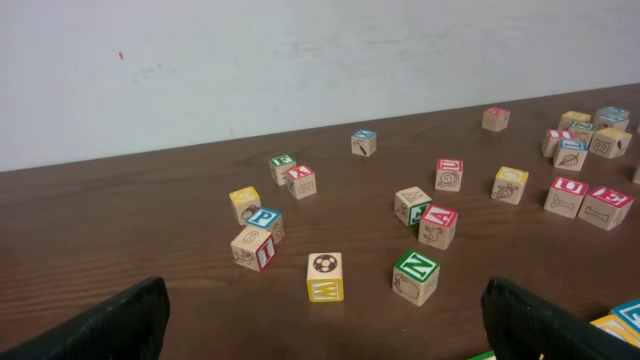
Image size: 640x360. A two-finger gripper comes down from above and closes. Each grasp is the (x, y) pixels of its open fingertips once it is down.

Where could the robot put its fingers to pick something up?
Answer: [[408, 234], [466, 237]]

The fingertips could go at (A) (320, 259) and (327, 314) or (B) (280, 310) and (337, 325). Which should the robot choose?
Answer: A

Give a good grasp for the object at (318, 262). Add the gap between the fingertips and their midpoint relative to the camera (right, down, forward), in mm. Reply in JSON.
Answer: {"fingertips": [[299, 285], [354, 282]], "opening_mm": 50, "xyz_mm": [4, 94, 294]}

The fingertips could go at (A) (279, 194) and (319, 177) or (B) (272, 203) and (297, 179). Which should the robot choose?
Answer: A

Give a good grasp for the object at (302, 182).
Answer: [[283, 193], [319, 181]]

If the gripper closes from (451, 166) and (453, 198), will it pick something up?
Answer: Yes

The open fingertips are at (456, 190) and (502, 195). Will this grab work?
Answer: No

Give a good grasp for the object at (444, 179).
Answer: [[427, 178], [469, 182]]

